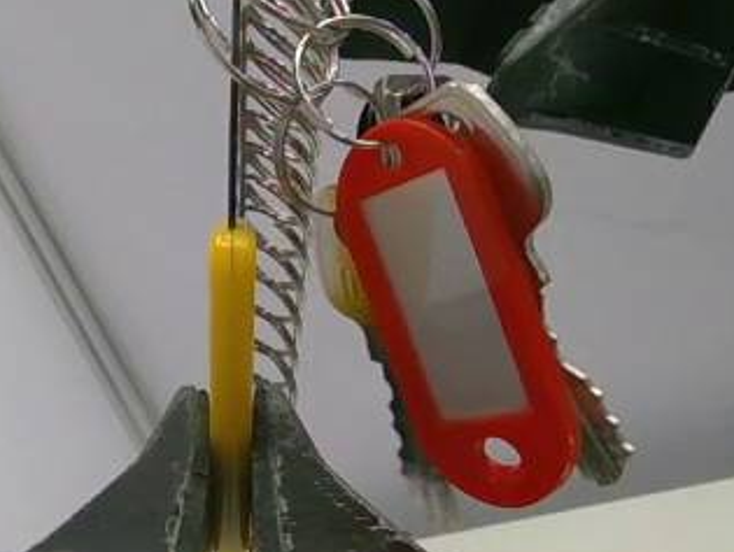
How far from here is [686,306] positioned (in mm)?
783

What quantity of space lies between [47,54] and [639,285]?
0.598m

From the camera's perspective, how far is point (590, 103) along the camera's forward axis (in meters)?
0.211

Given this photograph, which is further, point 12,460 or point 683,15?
point 12,460

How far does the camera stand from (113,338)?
0.988 metres

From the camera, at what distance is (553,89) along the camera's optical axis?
0.643 ft

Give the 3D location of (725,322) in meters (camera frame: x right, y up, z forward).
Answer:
(0.286, -0.038, 0.778)

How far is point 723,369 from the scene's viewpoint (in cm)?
79.1

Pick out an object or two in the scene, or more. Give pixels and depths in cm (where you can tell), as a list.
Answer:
- red-tagged key (450, 313): 17.7 cm
- thin yellow tag (231, 359): 11.9 cm
- coiled silver keyring (276, 196)

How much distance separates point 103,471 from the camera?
93.9cm

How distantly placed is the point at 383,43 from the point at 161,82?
2.248 ft

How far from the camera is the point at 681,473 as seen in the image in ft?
2.726

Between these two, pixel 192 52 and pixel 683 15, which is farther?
pixel 192 52

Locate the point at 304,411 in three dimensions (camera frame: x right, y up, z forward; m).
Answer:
(-0.066, -0.138, 0.931)

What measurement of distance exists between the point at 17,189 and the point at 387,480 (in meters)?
0.495

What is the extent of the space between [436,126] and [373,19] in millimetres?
41

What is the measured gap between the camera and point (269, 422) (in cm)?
12.3
